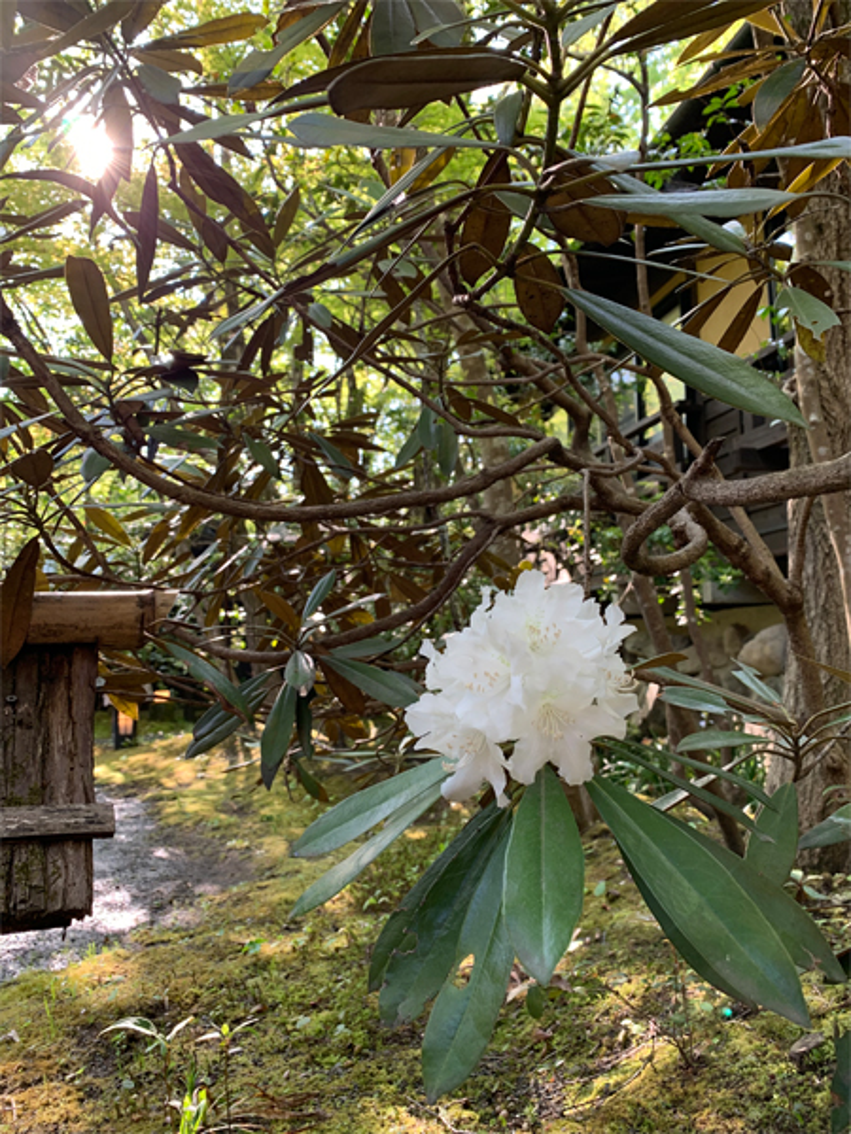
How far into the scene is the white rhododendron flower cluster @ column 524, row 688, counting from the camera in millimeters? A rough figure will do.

Estimated at 599 mm.

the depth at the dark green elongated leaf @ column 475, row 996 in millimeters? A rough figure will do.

Close to 625 mm.

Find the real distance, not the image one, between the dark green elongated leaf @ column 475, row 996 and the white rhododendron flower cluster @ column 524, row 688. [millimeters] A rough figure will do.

The distance is about 194 mm.

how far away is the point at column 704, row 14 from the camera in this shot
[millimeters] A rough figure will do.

It's roughly 623 mm from the lens.

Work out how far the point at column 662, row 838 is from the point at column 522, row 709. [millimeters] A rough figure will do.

About 110 mm, straight-line.

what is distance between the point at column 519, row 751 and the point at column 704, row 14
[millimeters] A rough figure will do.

It comes to 458 mm.

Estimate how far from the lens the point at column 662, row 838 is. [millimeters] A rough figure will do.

597 mm.

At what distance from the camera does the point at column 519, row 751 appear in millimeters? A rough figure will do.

I'd say 608 mm.

